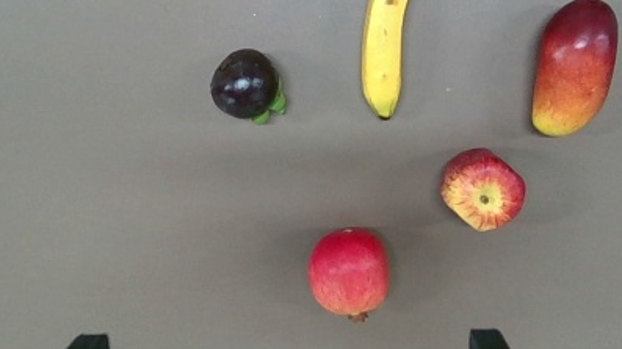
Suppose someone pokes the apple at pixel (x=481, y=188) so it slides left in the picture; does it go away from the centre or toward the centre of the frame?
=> Toward the centre
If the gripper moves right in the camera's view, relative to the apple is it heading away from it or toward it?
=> Toward it
